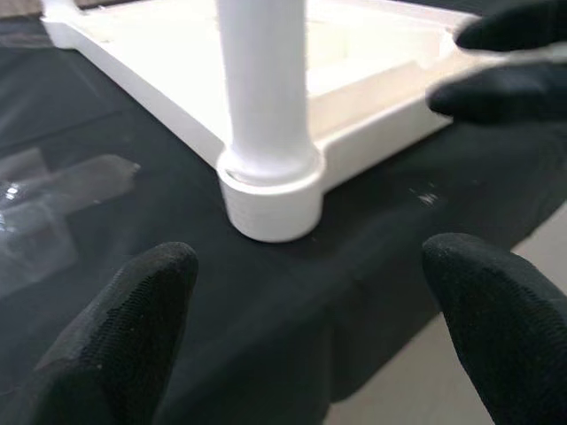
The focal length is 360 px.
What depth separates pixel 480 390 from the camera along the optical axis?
7.7 cm

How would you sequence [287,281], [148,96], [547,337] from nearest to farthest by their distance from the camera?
[547,337] → [287,281] → [148,96]

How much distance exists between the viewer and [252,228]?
0.192m

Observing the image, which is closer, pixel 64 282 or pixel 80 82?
pixel 64 282

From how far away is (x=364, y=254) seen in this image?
0.194 meters

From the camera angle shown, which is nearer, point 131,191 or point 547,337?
point 547,337

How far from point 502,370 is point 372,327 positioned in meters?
0.136

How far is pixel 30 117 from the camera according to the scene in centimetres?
34.6

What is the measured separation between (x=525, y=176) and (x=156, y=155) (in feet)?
0.883

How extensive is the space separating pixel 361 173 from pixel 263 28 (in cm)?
12.6

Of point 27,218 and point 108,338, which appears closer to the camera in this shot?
point 108,338

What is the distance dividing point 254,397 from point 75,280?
11.5 cm

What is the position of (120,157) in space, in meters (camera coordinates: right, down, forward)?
(-0.128, -0.044, 0.283)

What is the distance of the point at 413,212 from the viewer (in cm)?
21.4

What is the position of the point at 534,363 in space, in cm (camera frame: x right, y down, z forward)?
(4.3, 2.6, 6.1)

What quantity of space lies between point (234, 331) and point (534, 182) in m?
0.232

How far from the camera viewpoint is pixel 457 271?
0.278 feet

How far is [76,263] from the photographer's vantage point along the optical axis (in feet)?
0.672

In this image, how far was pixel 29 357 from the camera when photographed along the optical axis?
0.164 m

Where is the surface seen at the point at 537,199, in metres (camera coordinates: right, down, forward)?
(0.186, -0.010, 0.264)

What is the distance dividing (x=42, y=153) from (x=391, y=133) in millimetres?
274

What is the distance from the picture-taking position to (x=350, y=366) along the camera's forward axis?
0.204 meters

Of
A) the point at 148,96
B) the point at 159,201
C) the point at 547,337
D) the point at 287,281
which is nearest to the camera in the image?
the point at 547,337
